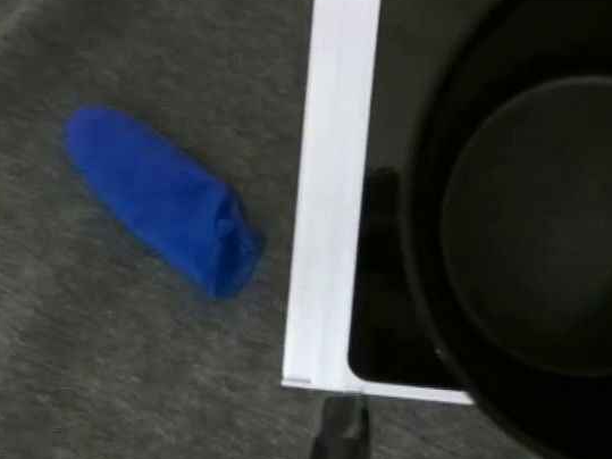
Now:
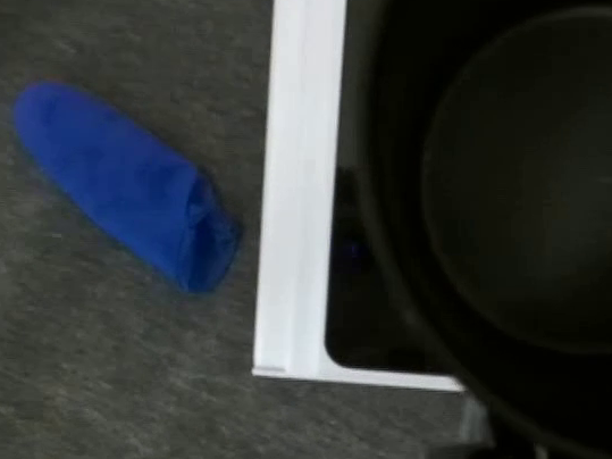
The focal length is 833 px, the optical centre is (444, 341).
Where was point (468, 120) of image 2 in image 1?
[472, 157]
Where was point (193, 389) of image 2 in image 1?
[214, 384]
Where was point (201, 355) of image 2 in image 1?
[223, 353]
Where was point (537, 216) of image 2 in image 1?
[530, 241]
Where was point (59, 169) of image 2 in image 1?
[102, 184]
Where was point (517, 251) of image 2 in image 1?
[511, 271]
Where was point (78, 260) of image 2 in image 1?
[115, 265]
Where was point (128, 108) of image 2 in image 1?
[165, 130]
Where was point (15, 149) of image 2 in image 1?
[61, 163]
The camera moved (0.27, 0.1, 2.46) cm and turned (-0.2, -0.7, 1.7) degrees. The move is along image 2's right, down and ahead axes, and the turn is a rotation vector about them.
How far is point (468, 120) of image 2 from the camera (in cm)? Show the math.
Same point in image 1: (472, 157)
Lens distortion: small
Without the rotation = (472, 157) rotated by (0.2, 0.7, -1.7) degrees = (477, 153)
Shift in y = 153 - 120 = 33 px
Pixels from centre = 153 - 341 = -188 px
Depth = (focal length * move down - pixels from centre * move ahead) / shift = (833 * 0.1 - (-188) * 2.46) / 33 = (83.3 - (-462.48)) / 33 = 545.78 / 33 = 16.5 cm
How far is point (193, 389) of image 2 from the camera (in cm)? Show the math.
Same point in image 1: (214, 384)
Lens distortion: small
Without the rotation = (214, 384) rotated by (0.2, 0.7, -1.7) degrees = (226, 388)
Shift in x = 226 - 193 = 33 px
Pixels from centre = 226 - 444 = -218 px
Depth = (focal length * move right - pixels from centre * move ahead) / shift = (833 * 0.27 - (-218) * 2.46) / 33 = (224.91 - (-536.28)) / 33 = 761.19 / 33 = 23.1 cm
